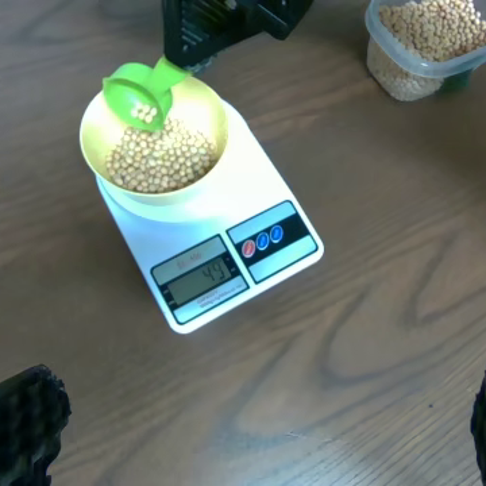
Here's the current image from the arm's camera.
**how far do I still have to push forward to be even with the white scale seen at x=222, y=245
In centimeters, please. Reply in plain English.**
To be level with the white scale seen at x=222, y=245, the gripper must still advance 27.1 cm.

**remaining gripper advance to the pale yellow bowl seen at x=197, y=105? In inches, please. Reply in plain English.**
The forward offset of the pale yellow bowl seen at x=197, y=105 from the gripper's fingertips along the tool axis is 12.8 in.

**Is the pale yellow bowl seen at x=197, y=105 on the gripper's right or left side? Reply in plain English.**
In this image, the pale yellow bowl seen at x=197, y=105 sits on the gripper's left.

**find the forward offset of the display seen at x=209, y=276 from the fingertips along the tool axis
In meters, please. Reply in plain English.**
Along the gripper's pointing direction, the display seen at x=209, y=276 lies ahead of the fingertips by 0.252 m.

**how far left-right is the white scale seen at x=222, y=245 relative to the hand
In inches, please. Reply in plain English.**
Measured sideways from the fingers, the position of the white scale seen at x=222, y=245 is 1.8 in left.

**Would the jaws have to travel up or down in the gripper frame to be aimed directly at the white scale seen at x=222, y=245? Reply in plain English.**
In gripper coordinates, pointing straight at the white scale seen at x=222, y=245 requires the gripper to move down.

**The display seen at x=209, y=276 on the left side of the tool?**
yes

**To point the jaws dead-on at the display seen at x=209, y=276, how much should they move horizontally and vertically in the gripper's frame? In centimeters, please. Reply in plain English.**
The in-plane displacement from the gripper axis to the display seen at x=209, y=276 amounts to 5.5 cm left and 11.6 cm down.

